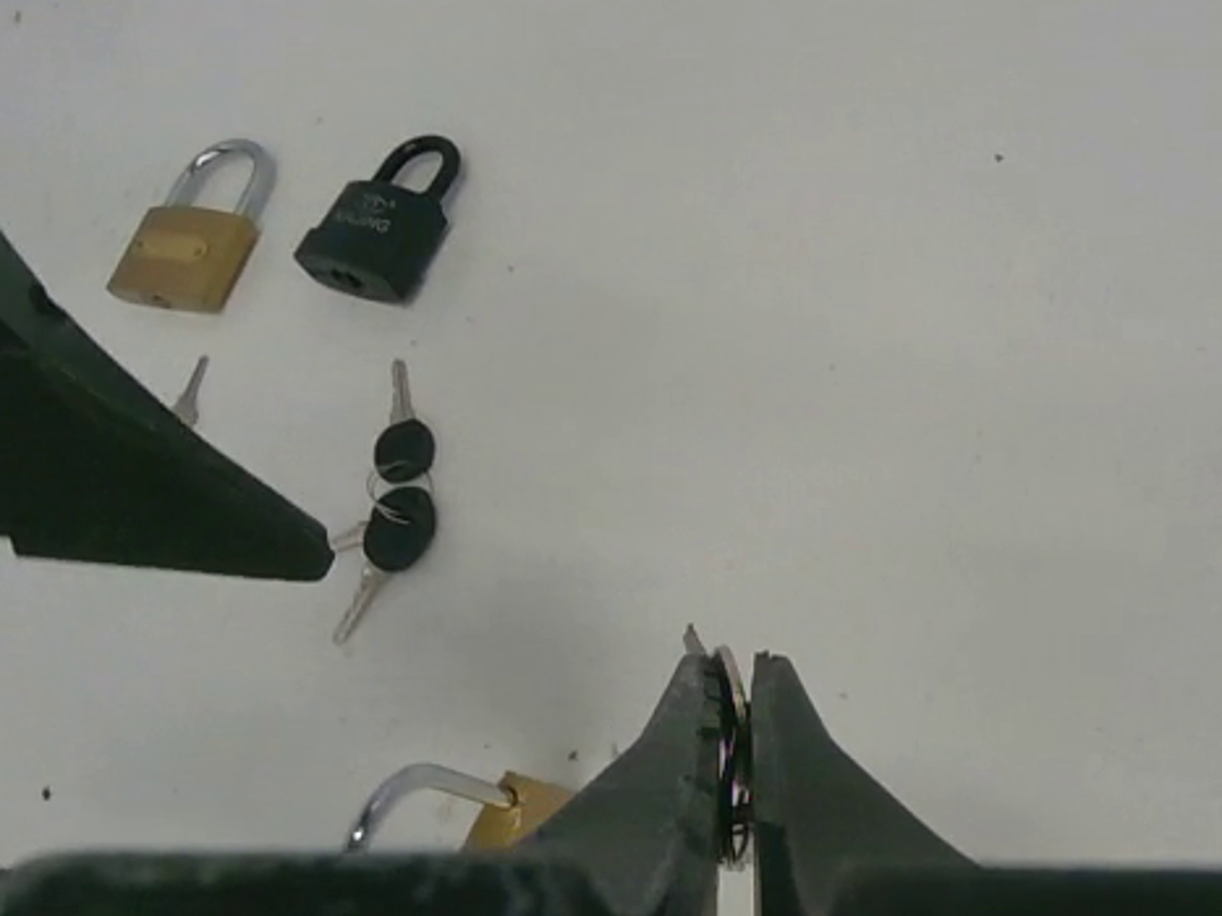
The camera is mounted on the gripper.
Query: Suppose the gripper picks items starting from the bottom of the frame and working up. Which of the black padlock @ 370,249 or the key @ 399,529 does it pick first?
A: the key B: the black padlock
Result: A
Query: After the wrist spins the camera 360 degrees about its viewing axis, where does the black padlock @ 370,249 appear, left or right?
A: left B: right
Result: A
Query: If this image were a map with north pointing up, which of the black padlock @ 370,249 or the key @ 399,529 would lie further north?
A: the key B: the black padlock
Result: B
